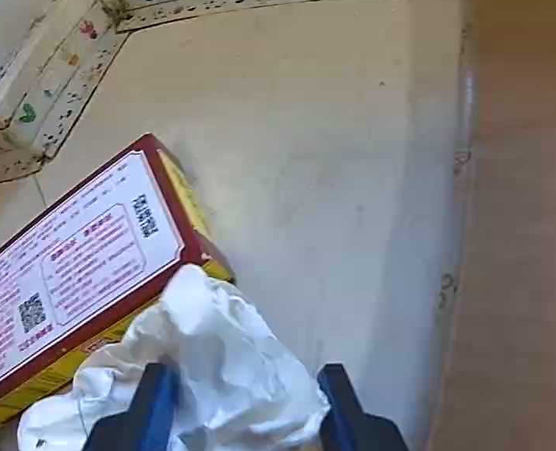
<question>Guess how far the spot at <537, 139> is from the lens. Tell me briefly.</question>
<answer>The spot at <537, 139> sits about 12.7 cm away.</answer>
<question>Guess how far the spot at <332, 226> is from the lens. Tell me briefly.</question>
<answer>The spot at <332, 226> sits about 14.9 cm away.</answer>
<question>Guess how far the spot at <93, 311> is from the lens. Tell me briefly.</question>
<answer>The spot at <93, 311> sits about 13.7 cm away.</answer>
